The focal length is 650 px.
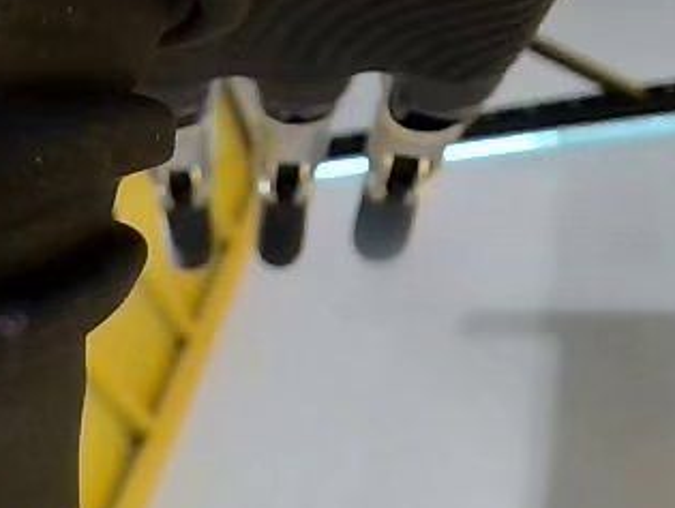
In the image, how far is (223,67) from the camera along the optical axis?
0.332 ft

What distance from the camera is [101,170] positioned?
6.5cm

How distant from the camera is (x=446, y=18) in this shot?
94 millimetres

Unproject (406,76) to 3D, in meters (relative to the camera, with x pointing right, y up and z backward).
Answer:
(0.010, 0.028, -0.113)

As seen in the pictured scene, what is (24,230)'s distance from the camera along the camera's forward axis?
2.29 inches

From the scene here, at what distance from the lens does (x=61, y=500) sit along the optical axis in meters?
0.076

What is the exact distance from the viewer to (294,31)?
0.095m

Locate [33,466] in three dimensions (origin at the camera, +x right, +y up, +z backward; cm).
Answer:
(-3.5, -2.5, -6.9)

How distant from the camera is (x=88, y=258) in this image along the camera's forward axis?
69 millimetres

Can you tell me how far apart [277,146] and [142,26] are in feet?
0.290

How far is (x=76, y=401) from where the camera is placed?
0.074 m

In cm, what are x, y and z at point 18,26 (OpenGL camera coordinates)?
(-2.7, 1.9, -5.3)

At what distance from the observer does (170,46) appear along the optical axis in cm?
8.4
